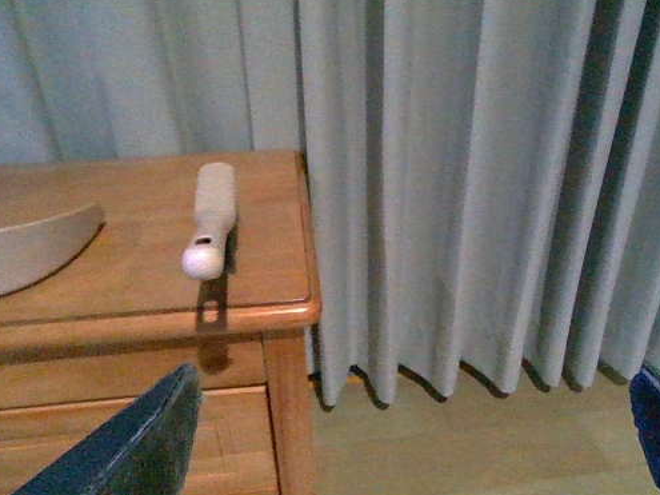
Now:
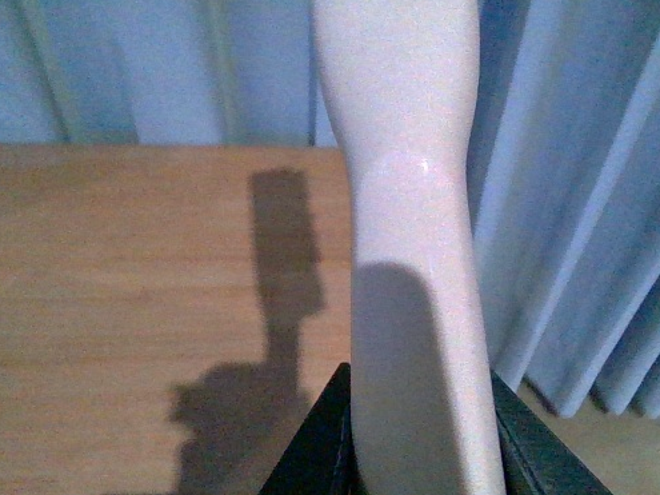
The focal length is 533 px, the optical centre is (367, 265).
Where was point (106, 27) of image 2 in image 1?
[90, 67]
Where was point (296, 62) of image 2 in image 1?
[232, 86]
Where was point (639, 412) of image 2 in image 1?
[571, 382]
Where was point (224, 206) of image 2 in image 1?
[177, 183]
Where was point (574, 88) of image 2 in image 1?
[441, 89]
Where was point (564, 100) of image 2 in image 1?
[437, 99]
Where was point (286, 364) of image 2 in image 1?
hidden
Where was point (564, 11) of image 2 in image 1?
[415, 28]
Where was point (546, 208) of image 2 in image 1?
[444, 192]
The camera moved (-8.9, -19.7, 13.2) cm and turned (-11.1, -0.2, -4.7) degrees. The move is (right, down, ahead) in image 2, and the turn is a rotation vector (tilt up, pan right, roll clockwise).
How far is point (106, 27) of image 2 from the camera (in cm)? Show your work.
Match in image 1: (90, 67)
Lens distortion: small
With the camera's turn undone = (90, 67) rotated by (11.1, 0.2, 4.7) degrees = (87, -86)
Parallax in y = -86 - 27 = -113 px
Pixels from centre = -86 - 265 = -351 px
Depth = (focal length · move down - pixels from centre · move ahead) / parallax = (533 · (-19.7) - (-351) · 13.2) / (-113) = (-10500.1 - (-4633.2)) / (-113) = -5866.9 / (-113) = 51.9 cm
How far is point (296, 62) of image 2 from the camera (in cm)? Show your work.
Match in image 1: (232, 86)
Lens distortion: small
With the camera's turn undone = (232, 86) rotated by (11.1, 0.2, 4.7) degrees = (243, -50)
Parallax in y = -50 - 62 = -112 px
Pixels from centre = -50 - 265 = -315 px
Depth = (focal length · move down - pixels from centre · move ahead) / parallax = (533 · (-19.7) - (-315) · 13.2) / (-112) = (-10500.1 - (-4158)) / (-112) = -6342.1 / (-112) = 56.6 cm
